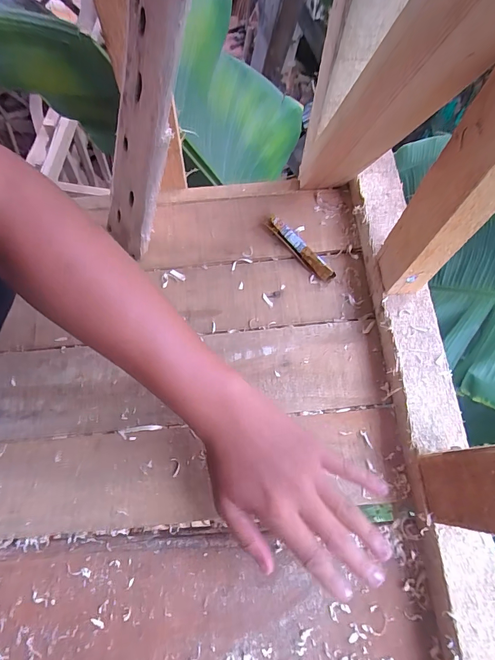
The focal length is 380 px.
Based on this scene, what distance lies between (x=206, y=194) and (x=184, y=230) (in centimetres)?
5.6

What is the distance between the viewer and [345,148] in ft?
1.091

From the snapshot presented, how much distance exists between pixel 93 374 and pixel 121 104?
249mm

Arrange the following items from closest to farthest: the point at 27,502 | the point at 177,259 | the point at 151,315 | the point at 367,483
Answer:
the point at 151,315, the point at 367,483, the point at 27,502, the point at 177,259

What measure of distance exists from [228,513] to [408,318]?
0.241m

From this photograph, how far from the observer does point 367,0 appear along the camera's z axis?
309 mm

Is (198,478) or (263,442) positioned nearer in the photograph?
(263,442)

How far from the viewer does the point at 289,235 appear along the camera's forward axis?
430 mm

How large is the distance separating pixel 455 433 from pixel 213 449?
8.29 inches

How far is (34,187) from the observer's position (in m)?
0.246

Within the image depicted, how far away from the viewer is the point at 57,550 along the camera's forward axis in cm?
34.0

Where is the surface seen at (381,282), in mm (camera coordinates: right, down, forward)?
(134, -47, 380)

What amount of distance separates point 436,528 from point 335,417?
0.392ft

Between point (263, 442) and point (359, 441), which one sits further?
point (359, 441)

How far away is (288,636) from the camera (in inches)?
12.39

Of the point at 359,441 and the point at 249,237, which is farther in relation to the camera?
the point at 249,237

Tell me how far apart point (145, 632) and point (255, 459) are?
0.614 ft

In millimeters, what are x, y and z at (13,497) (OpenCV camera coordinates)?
(-216, 154, 351)

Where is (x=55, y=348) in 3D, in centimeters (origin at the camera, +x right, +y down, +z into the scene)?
(-20.6, 2.0, 40.8)

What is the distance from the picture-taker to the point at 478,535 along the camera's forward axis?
1.002 ft

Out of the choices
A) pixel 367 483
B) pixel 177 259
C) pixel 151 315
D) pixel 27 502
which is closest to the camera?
pixel 151 315

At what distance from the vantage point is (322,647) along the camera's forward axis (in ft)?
1.022

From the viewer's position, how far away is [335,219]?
0.448 metres
